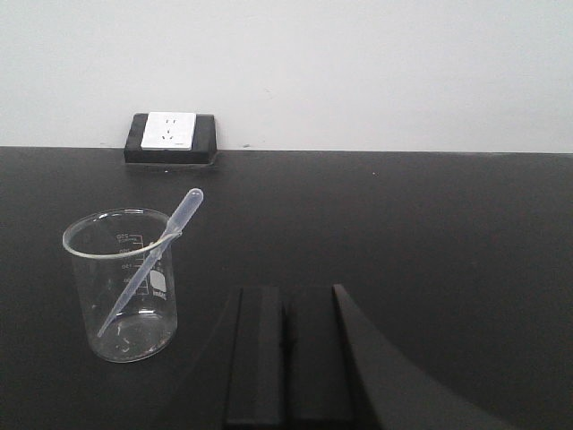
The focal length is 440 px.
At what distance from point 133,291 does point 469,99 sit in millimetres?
698

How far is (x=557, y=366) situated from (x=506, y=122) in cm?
59.3

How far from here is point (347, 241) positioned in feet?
1.658

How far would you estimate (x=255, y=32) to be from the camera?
75.8 centimetres

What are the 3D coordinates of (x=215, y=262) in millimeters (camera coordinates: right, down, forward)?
(-74, 63, 458)

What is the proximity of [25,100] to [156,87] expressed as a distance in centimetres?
23.8

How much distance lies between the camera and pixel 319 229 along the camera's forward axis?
533 mm

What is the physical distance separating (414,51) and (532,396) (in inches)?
24.06

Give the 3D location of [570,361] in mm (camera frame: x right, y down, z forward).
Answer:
(214, 120, 335)

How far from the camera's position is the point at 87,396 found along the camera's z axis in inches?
11.51

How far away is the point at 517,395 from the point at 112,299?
11.27 inches

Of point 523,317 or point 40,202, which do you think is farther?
point 40,202

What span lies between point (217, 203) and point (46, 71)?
44.2cm

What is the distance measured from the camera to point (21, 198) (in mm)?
606

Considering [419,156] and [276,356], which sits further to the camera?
[419,156]

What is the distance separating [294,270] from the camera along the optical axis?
0.446 meters

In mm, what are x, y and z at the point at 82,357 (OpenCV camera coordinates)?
(-148, 113, 324)

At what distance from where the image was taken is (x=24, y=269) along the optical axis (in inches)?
17.28

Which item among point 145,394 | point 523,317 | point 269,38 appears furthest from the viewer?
point 269,38

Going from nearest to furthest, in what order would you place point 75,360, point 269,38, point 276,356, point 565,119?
1. point 276,356
2. point 75,360
3. point 269,38
4. point 565,119

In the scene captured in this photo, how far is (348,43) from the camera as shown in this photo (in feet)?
2.507

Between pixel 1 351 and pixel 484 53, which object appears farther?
pixel 484 53

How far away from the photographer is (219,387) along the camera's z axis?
3.00 inches
